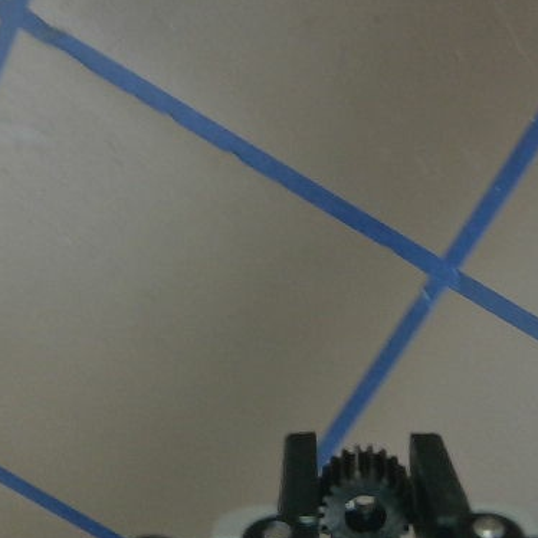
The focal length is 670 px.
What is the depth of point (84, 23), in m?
0.316
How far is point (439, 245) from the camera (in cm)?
32.3
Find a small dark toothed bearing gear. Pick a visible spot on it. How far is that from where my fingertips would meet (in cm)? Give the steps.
Where the fingertips would meet: at (362, 475), depth ≈ 16.0 cm
Small dark toothed bearing gear: at (363, 482), depth ≈ 13.6 cm
Ahead = object depth - fingertip depth = 13.6 - 16.0 = -2.4 cm
Right of the fingertips ≈ -0.2 cm
Down from the fingertips ≈ -0.7 cm
Distance = √(ahead² + right² + down²) = √((-2.4)² + (-0.2)² + (-0.7)²) = 2.5 cm
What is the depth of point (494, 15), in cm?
29.3
